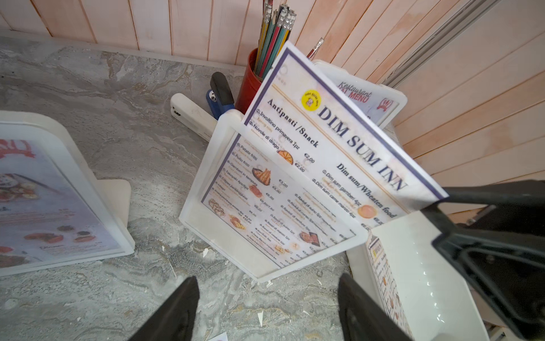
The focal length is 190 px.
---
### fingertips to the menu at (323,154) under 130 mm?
yes

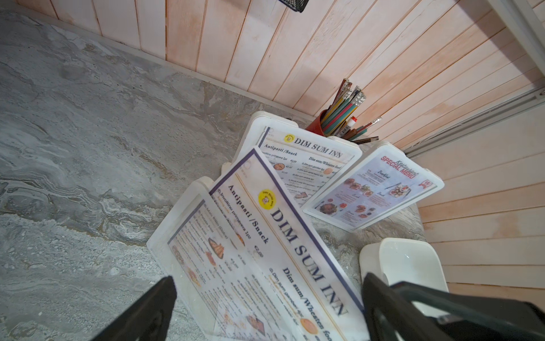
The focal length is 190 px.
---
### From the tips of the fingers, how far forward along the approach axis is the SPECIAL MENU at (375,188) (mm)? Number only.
252

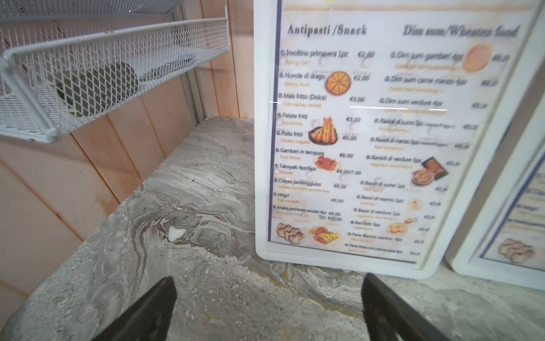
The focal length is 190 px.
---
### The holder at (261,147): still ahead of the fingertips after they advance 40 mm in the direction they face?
yes

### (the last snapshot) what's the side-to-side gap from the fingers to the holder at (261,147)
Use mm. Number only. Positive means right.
-5

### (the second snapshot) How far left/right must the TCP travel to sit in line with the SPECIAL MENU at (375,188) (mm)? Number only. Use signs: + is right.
206

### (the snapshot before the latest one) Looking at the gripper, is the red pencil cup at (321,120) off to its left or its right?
right

